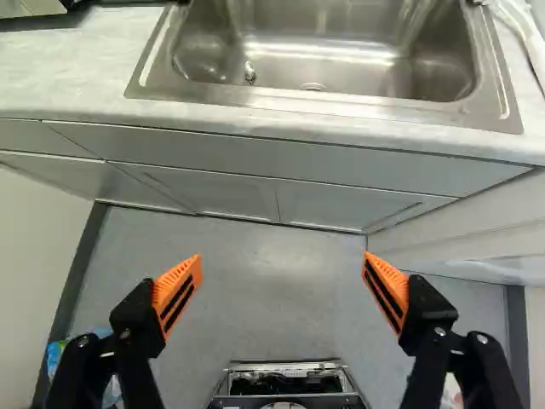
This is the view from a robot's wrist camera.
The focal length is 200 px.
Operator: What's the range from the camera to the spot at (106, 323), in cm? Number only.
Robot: 94.0
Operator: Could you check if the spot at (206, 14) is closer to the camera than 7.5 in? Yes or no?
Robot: No
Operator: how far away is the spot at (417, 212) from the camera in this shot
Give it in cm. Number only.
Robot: 60.9
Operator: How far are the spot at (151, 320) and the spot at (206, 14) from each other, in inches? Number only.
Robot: 23.5
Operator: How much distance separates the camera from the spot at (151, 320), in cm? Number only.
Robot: 11.2
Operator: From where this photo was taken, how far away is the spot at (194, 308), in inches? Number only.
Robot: 37.6
